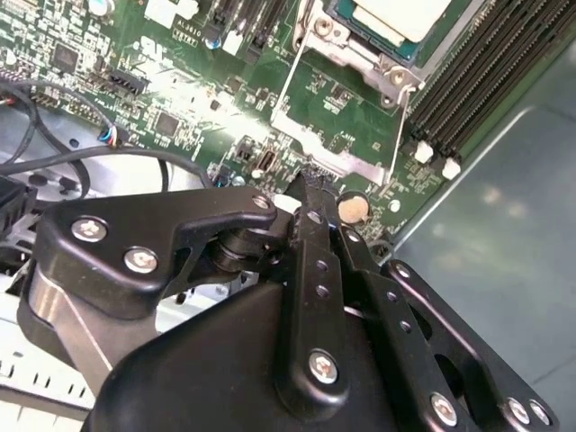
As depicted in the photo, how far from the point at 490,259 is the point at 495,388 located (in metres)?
0.10

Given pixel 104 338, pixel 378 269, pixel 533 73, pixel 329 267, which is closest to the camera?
pixel 104 338

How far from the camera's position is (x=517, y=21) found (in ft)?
0.57

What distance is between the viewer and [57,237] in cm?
6.4

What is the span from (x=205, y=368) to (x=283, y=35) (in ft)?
0.54

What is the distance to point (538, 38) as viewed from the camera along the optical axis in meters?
0.18

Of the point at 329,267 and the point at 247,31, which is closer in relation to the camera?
the point at 329,267

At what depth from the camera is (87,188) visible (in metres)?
0.21

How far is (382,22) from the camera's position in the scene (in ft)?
0.55

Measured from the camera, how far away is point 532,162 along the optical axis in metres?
0.17

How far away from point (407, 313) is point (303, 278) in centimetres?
3.0

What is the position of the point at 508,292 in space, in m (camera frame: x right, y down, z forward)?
(0.097, 0.034, 0.154)

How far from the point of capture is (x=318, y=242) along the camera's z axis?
11.1 cm

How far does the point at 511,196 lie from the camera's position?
0.18 m

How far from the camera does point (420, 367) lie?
74 millimetres

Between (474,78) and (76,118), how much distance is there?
22.0 centimetres

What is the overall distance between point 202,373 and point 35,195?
0.17m

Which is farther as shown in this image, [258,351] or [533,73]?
[533,73]

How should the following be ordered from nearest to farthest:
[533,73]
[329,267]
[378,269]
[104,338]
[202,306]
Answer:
1. [104,338]
2. [329,267]
3. [378,269]
4. [202,306]
5. [533,73]

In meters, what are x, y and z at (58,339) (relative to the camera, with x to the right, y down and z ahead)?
(-0.046, 0.025, 0.071)

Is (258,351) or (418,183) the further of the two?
(418,183)

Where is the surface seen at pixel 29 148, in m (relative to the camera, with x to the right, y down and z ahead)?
(-0.152, -0.039, 0.208)

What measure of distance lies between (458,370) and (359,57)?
14.6 centimetres
